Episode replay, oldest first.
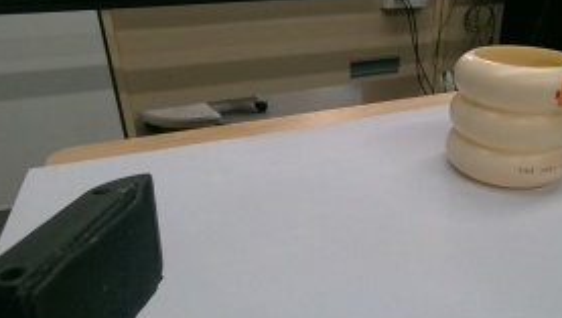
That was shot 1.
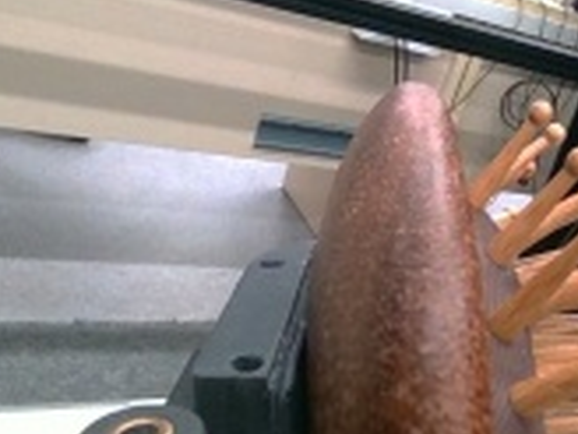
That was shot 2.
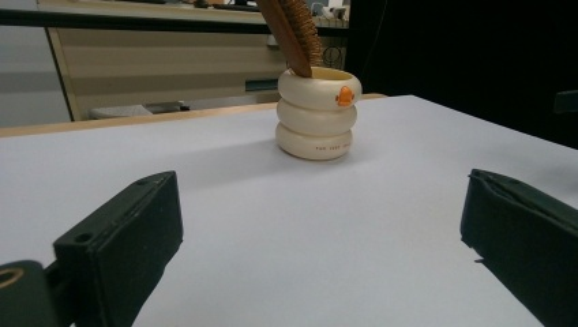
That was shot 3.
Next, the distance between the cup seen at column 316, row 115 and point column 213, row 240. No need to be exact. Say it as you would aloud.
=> Eighteen centimetres.
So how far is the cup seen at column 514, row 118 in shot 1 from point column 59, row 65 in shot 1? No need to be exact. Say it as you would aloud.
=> One hundred thirty-one centimetres.
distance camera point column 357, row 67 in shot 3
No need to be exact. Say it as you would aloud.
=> One hundred fifty-five centimetres.
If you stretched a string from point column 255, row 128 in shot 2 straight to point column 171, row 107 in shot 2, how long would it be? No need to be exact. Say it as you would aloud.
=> Sixteen centimetres.
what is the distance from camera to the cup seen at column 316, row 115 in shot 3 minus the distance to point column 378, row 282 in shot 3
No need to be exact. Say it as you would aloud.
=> Thirteen centimetres.
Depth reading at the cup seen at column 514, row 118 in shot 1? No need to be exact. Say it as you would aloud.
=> Thirty-two centimetres.
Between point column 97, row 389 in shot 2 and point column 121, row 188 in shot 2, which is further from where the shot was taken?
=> Point column 121, row 188 in shot 2.
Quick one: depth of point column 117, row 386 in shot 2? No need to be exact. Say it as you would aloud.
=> One hundred twenty-nine centimetres.
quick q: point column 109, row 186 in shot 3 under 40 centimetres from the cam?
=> Yes.
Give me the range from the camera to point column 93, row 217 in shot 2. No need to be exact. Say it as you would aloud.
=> One hundred seventy-two centimetres.
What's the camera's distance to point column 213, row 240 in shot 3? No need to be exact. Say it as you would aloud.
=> Twenty-four centimetres.
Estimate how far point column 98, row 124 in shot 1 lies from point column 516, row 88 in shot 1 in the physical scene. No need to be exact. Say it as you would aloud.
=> One hundred thirty-three centimetres.
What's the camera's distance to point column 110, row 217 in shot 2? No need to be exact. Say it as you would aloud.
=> One hundred seventy-four centimetres.
